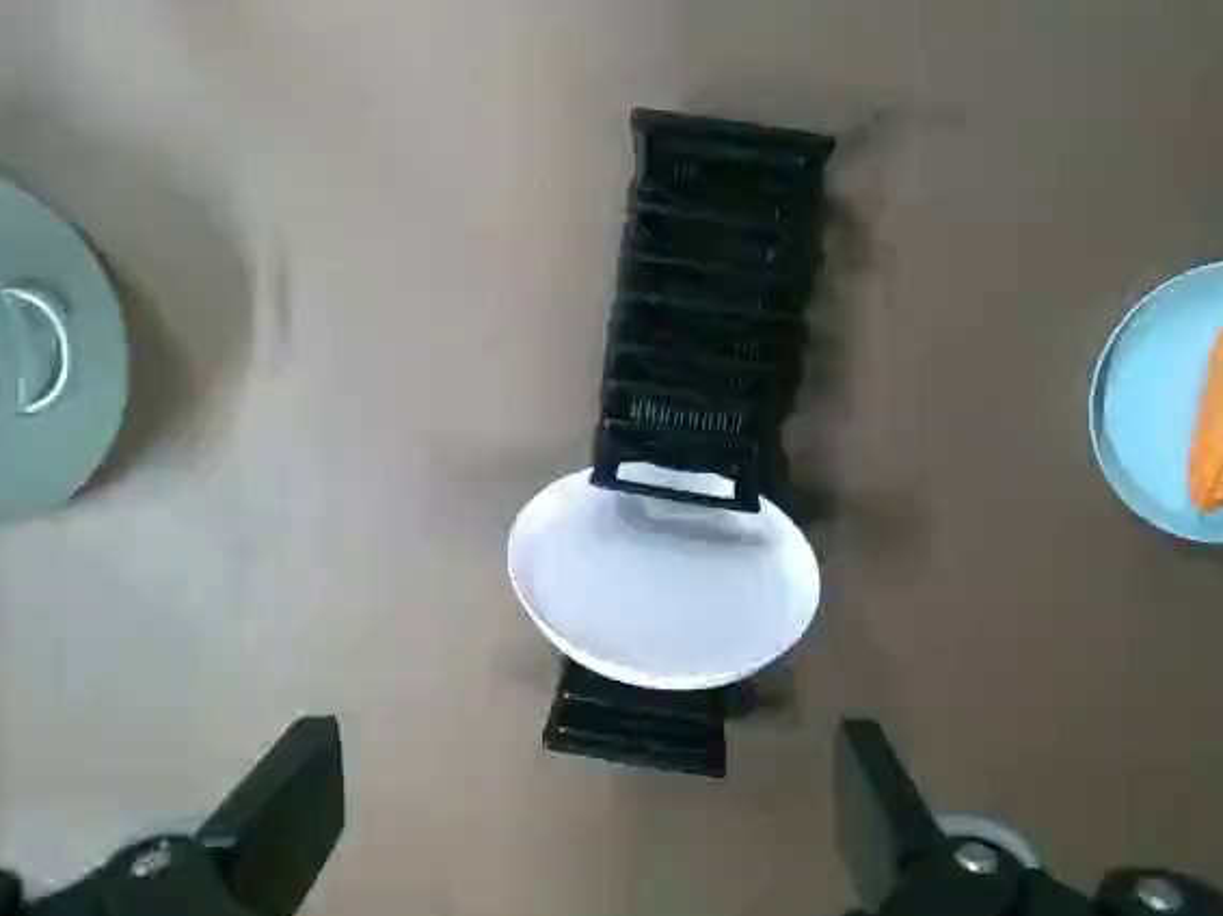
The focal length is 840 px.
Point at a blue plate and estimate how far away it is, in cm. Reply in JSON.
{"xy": [1148, 374], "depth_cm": 55.6}
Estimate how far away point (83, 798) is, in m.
0.644
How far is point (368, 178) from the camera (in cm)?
57.4
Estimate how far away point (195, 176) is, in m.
0.580
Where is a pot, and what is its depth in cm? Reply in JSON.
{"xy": [35, 322], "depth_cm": 48.5}
